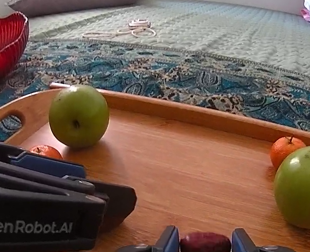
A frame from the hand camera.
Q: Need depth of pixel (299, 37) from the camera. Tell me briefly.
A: From the viewpoint of this photo, pixel (299, 37) is 820 mm away.
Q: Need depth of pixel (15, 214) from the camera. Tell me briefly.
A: From the viewpoint of this photo, pixel (15, 214) is 75 mm away.
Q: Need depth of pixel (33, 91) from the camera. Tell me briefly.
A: From the viewpoint of this photo, pixel (33, 91) is 398 mm away.
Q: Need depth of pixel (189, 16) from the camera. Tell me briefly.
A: From the viewpoint of this photo, pixel (189, 16) is 996 mm away.
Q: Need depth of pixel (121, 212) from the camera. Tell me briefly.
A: From the viewpoint of this photo, pixel (121, 212) is 176 mm away.
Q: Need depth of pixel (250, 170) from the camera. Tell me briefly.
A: From the viewpoint of this photo, pixel (250, 170) is 236 mm away.
